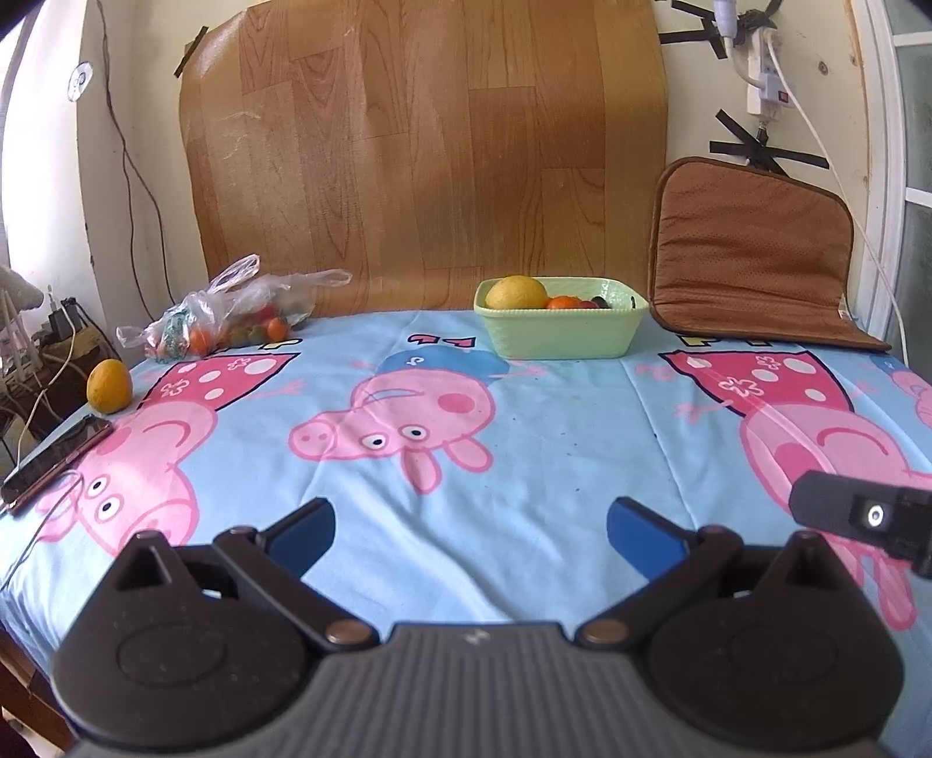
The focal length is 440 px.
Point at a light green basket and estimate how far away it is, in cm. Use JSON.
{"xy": [562, 339], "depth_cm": 34.5}
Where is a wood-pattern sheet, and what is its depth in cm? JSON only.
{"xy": [426, 152], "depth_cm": 44.2}
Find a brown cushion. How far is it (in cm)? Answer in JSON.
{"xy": [752, 251], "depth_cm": 45.6}
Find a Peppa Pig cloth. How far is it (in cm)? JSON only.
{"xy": [525, 438], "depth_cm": 26.4}
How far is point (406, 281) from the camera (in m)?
0.541
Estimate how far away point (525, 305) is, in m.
0.362
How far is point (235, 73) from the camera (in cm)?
39.6
